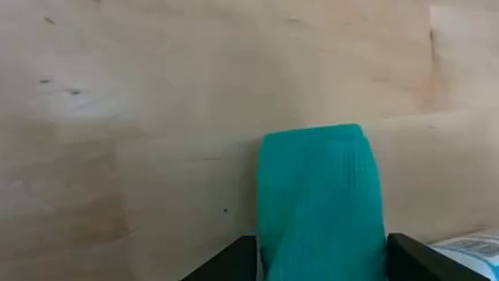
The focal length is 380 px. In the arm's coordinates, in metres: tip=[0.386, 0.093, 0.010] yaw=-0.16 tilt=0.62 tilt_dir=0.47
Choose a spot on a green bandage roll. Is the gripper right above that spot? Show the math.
Green bandage roll: at (323, 252)
Spot straight below the gripper: (328, 257)
Error right in the picture ~ -0.007 m
Error up in the picture ~ 0.003 m
Picture right, in the arm's axes = (cos(yaw), sin(yaw)) = (cos(-0.16), sin(-0.16)) = (0.987, -0.159)
Picture up, in the arm's axes = (-sin(yaw), cos(yaw)) = (0.159, 0.987)
Move = error right * picture right + error up * picture up = -0.007 * (0.987, -0.159) + 0.003 * (0.159, 0.987) = (-0.006, 0.004) m
New position = tip + move = (0.386, 0.093) + (-0.006, 0.004) = (0.380, 0.097) m
Length of the move = sqrt((-0.006)**2 + 0.004**2) = 0.007 m
Lined up (within 0.02 m)? 0.007 < 0.02, so yes
